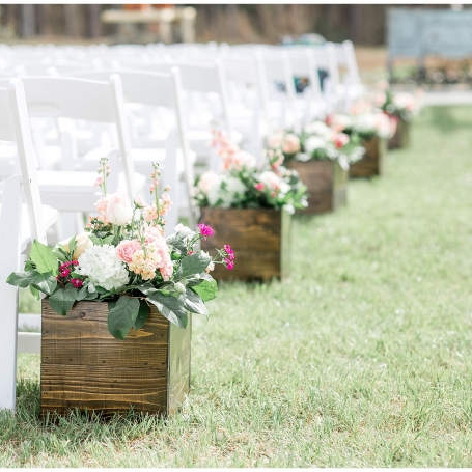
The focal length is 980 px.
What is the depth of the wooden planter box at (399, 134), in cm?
929.7
